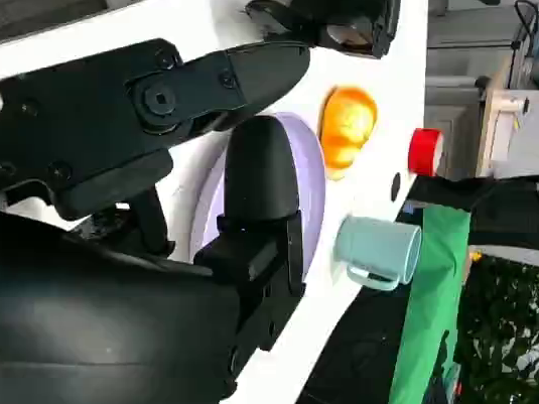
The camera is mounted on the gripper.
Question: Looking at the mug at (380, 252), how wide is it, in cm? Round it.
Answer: 11 cm

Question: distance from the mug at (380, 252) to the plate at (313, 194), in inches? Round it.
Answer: 6 in

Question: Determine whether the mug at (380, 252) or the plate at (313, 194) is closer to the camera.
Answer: the plate

